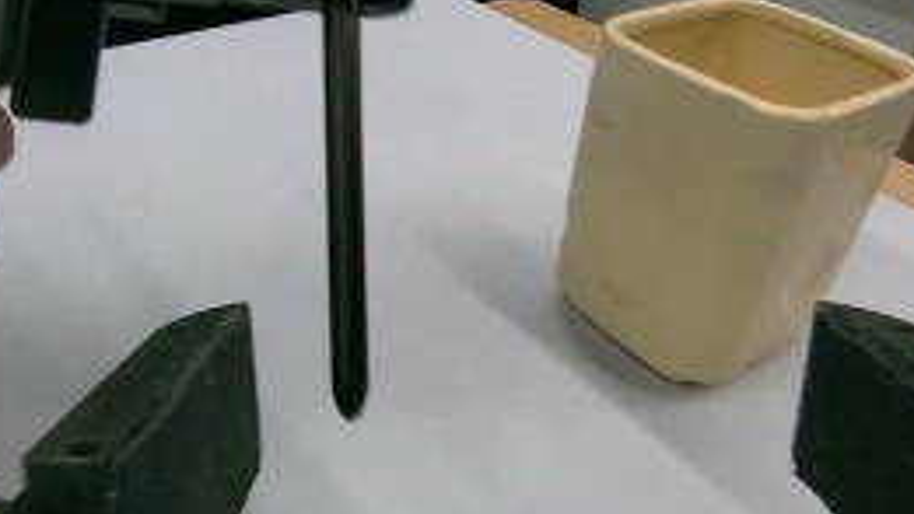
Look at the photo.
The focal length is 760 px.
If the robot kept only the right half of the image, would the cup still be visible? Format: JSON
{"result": "yes"}
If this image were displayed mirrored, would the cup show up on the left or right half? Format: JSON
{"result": "left"}
